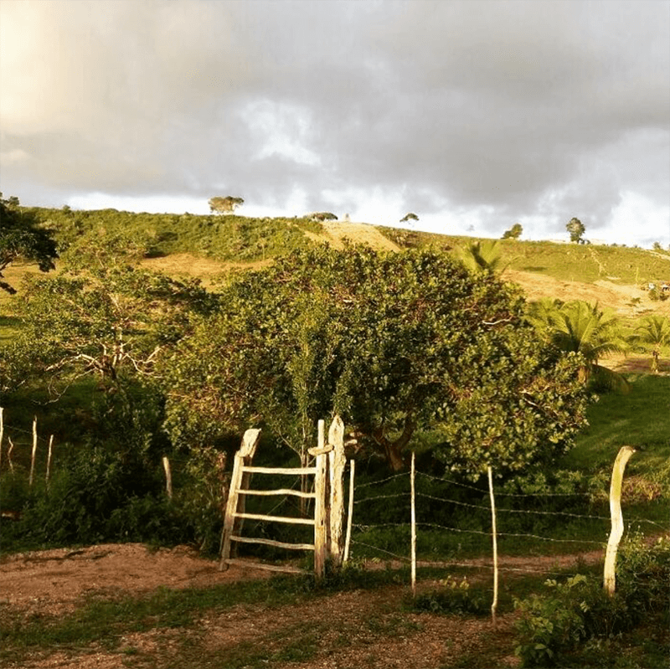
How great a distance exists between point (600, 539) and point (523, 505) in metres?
2.47

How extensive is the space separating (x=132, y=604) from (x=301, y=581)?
8.69ft

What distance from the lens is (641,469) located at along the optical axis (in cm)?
1898

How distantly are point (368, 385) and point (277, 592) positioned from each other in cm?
582

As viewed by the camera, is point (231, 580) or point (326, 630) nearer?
point (326, 630)

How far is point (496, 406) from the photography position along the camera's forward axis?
14.5m

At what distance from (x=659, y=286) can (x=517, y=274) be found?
13825 millimetres

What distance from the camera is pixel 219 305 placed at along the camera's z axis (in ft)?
66.5

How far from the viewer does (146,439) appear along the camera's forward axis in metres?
16.4

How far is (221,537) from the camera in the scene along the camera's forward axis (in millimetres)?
12406

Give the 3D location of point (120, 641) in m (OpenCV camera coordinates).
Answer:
(-2.67, 3.82, 7.82)

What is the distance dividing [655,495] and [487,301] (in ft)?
21.5

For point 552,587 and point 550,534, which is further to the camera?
point 550,534

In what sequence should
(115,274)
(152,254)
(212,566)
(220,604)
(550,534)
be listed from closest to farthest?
(220,604)
(212,566)
(550,534)
(115,274)
(152,254)

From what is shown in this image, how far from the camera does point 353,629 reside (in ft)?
26.7

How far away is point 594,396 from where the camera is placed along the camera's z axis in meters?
15.5

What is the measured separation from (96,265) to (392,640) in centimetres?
1696

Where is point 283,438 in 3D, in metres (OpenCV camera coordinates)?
(-1.26, 2.53, 15.36)

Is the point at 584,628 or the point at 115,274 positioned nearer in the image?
the point at 584,628

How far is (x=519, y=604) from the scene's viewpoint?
23.9 ft

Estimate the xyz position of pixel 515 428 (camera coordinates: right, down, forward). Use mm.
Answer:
(4125, 2144, 14398)

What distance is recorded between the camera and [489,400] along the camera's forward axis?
48.2ft

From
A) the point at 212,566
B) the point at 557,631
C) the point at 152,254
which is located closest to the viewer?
the point at 557,631
